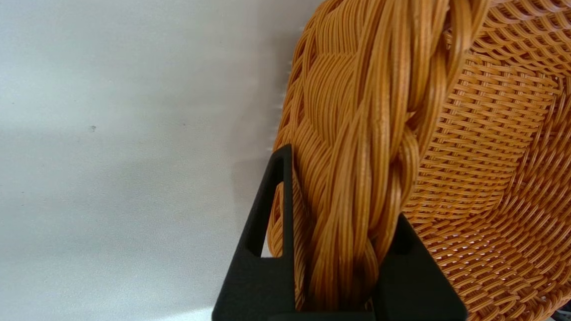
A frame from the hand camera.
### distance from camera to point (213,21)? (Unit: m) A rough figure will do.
0.13

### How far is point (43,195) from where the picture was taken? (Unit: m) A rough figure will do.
0.13

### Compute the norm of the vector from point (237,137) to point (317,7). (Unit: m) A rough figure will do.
0.07

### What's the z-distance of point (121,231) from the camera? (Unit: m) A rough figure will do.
0.15

